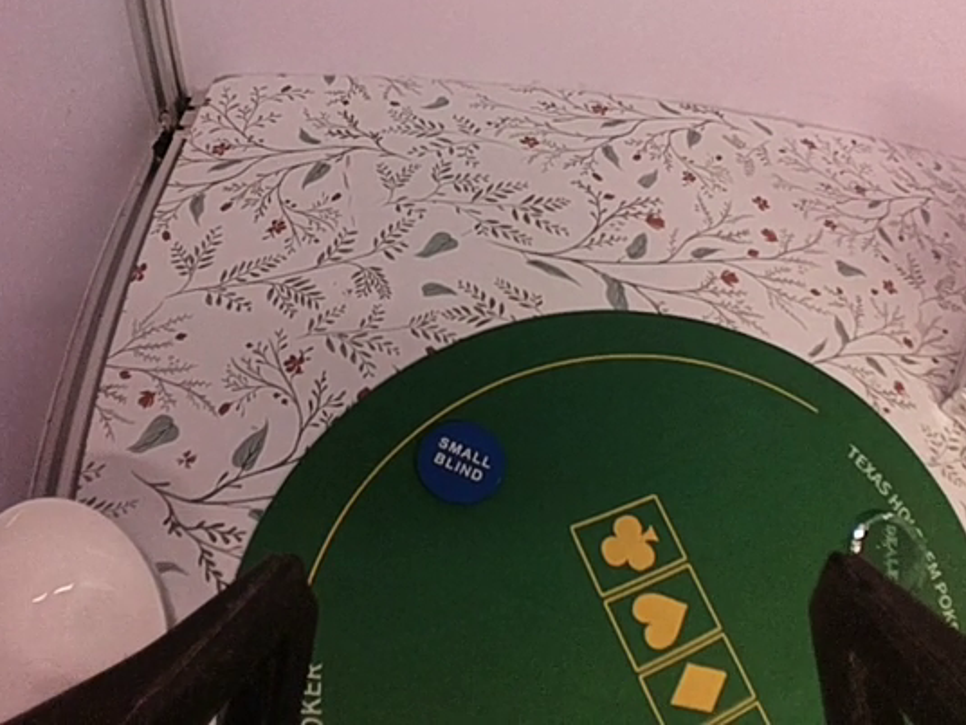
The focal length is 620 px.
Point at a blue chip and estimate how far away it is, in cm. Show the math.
Position in the image: (460, 453)
Edges: (417, 463), (505, 463)
Apparent size = 505 − 417 = 88 px
Actual size ≈ 4.9 cm
Depth = focal length × actual size / apparent size = 620 × 4.9 / 88 = 34.5 cm
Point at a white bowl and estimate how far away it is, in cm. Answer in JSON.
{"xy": [74, 597], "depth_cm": 20.8}
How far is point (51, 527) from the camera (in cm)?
19.8
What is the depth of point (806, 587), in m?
0.317
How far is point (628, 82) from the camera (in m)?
0.578
